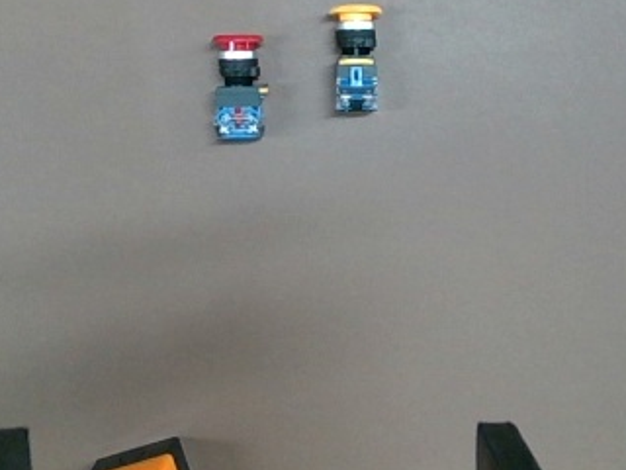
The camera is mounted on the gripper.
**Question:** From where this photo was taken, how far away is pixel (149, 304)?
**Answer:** about 60.1 cm

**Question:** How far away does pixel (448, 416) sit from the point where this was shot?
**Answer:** about 61.4 cm

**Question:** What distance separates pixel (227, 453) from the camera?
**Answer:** about 62.0 cm

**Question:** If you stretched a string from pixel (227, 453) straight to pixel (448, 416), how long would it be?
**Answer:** about 17.8 cm

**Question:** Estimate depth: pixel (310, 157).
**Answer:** about 58.1 cm

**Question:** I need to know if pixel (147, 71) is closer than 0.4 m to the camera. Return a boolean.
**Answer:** false

